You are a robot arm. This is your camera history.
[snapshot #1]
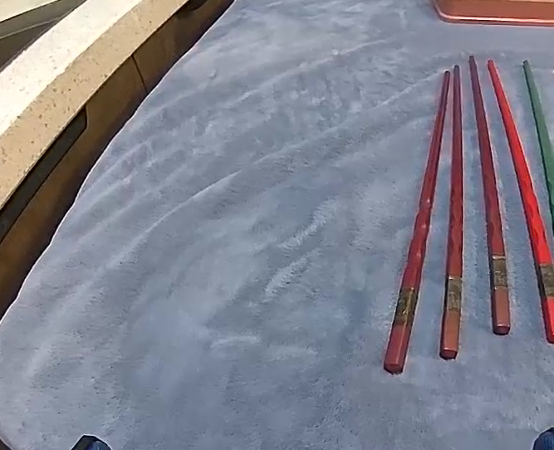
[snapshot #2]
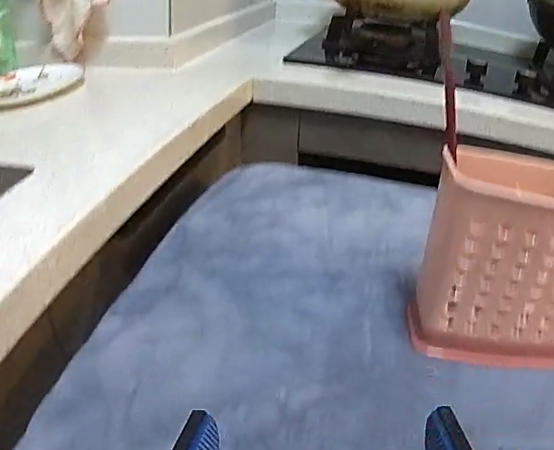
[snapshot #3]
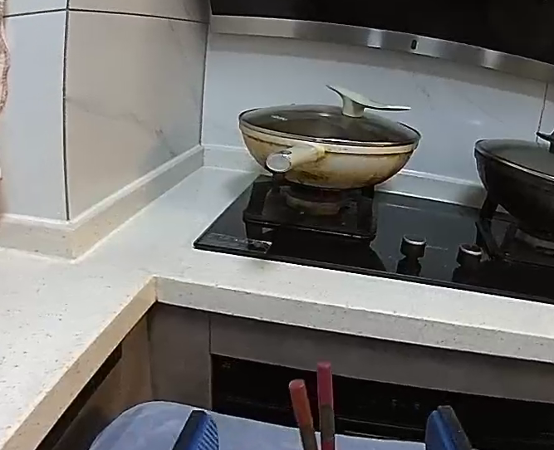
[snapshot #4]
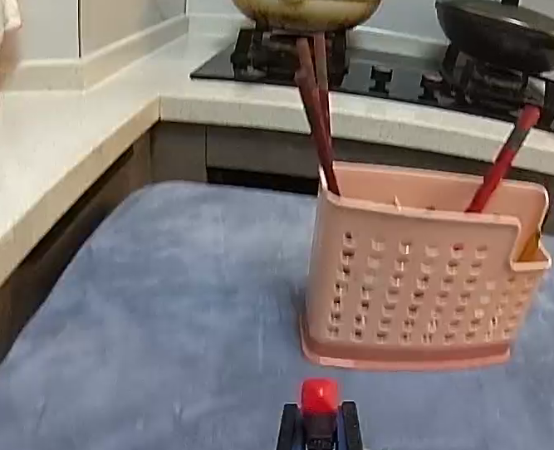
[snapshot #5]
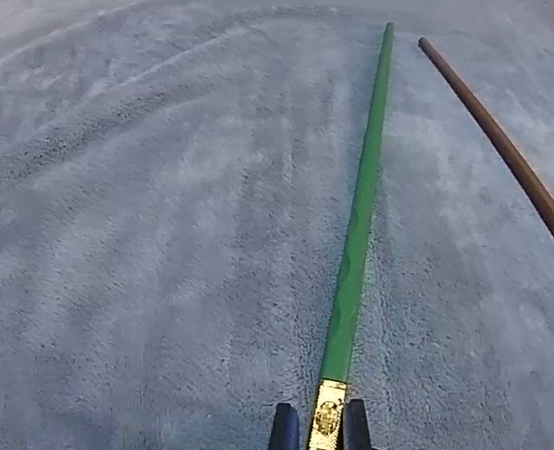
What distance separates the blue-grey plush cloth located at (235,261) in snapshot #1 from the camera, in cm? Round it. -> I'd say 27 centimetres.
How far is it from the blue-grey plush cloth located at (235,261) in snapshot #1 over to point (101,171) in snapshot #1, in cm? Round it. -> Around 16 centimetres.
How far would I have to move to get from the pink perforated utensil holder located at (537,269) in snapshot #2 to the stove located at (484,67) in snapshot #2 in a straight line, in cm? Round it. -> About 61 centimetres apart.
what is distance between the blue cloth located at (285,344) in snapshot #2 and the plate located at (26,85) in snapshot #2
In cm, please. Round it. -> Just about 64 centimetres.
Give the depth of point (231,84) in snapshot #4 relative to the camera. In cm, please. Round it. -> Estimated at 85 centimetres.
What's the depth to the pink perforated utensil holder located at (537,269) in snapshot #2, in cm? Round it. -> About 31 centimetres.
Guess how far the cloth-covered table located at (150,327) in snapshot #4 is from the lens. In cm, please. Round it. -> Depth: 41 centimetres.
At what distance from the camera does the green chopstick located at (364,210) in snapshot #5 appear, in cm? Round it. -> 17 centimetres.
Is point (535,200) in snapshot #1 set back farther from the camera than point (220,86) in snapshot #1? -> no
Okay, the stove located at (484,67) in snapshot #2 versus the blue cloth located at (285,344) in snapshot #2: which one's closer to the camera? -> The blue cloth is nearer.
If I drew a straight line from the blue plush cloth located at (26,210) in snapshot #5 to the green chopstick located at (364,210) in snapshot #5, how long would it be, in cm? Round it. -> About 12 centimetres.
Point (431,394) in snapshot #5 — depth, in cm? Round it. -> I'd say 13 centimetres.
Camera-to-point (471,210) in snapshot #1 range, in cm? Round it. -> It's roughly 26 centimetres from the lens.
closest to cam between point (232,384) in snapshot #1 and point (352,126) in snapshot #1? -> The closer one is point (232,384) in snapshot #1.
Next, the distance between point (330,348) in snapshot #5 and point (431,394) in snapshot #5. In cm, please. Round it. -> That's roughly 3 centimetres.
